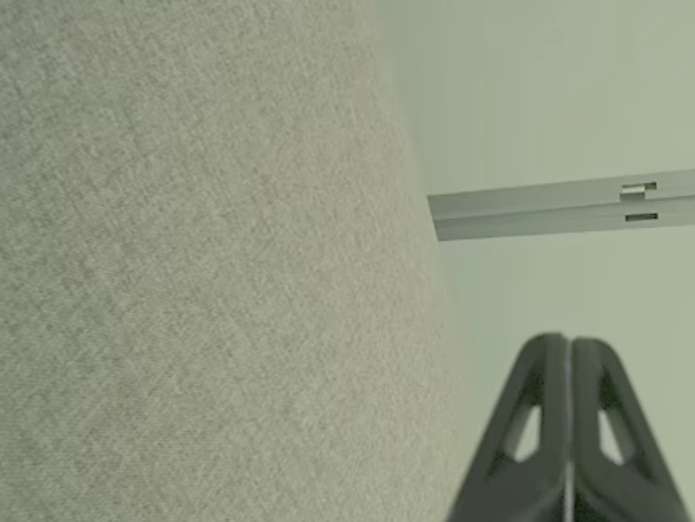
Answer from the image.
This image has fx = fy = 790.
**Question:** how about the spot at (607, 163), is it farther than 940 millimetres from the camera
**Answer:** nope

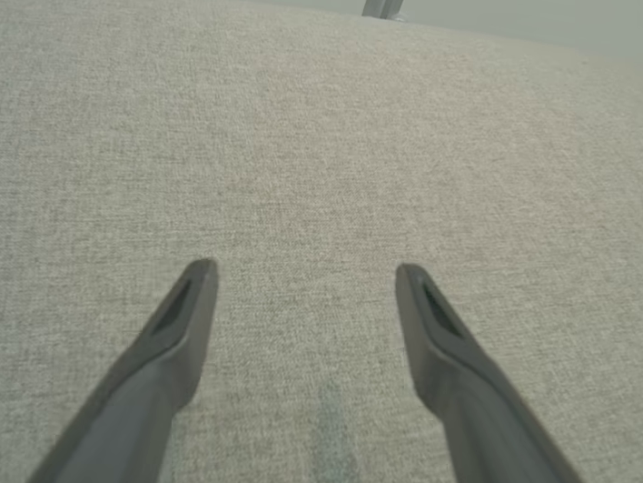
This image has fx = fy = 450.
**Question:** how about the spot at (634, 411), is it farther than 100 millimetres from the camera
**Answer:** yep

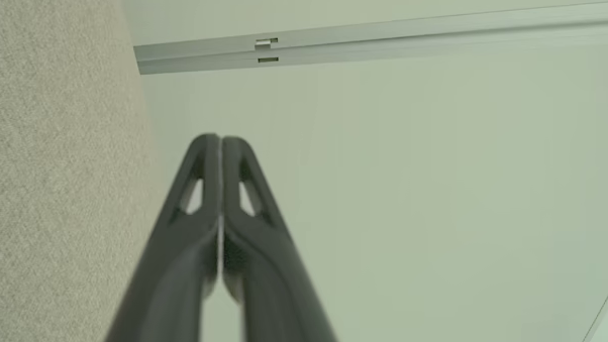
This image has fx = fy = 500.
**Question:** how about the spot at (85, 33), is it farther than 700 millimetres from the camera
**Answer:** nope

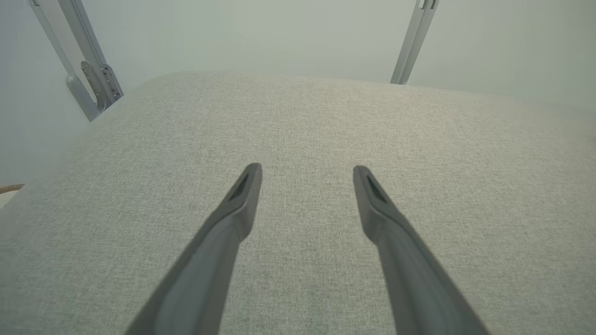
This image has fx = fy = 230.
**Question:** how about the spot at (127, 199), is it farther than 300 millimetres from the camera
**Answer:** nope

